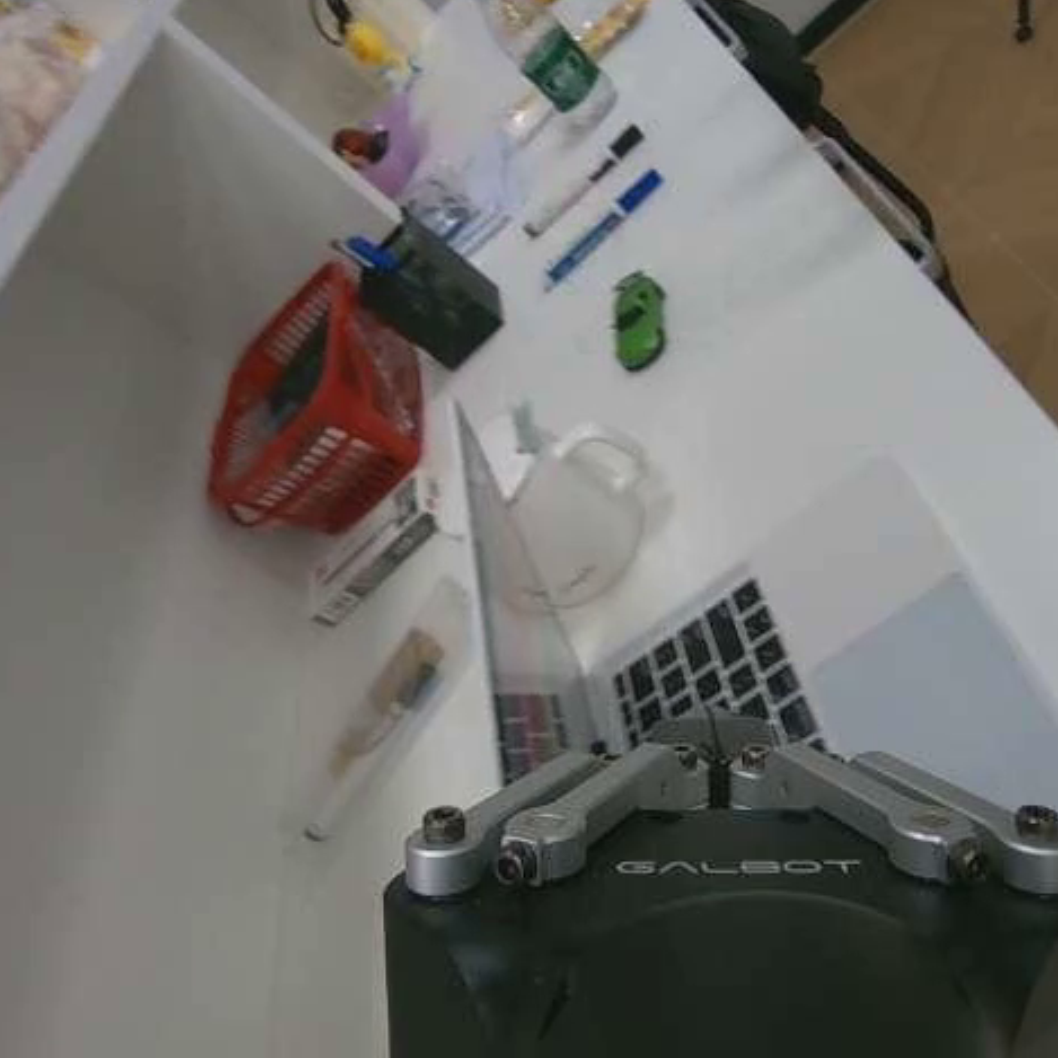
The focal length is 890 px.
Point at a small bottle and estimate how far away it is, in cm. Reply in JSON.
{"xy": [529, 30], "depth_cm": 83.7}
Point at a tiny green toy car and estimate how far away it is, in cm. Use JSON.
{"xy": [639, 292], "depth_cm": 65.5}
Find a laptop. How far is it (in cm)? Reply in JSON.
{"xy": [849, 635], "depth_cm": 40.9}
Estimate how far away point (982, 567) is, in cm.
39.0
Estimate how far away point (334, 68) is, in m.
1.52
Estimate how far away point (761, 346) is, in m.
0.56
